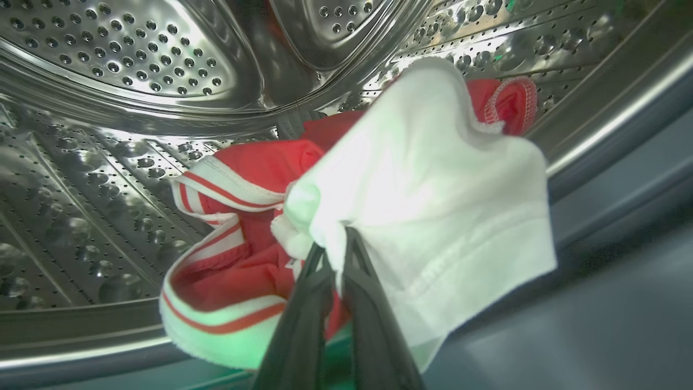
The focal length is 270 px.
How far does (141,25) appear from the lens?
0.234 m

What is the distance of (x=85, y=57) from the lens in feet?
0.754

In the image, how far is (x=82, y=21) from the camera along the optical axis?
0.215 meters

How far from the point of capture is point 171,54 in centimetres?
24.7

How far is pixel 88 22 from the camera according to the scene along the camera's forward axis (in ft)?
0.712

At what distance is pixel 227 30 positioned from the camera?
25.8cm

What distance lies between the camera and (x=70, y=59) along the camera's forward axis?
22.7cm

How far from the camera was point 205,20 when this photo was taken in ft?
0.822
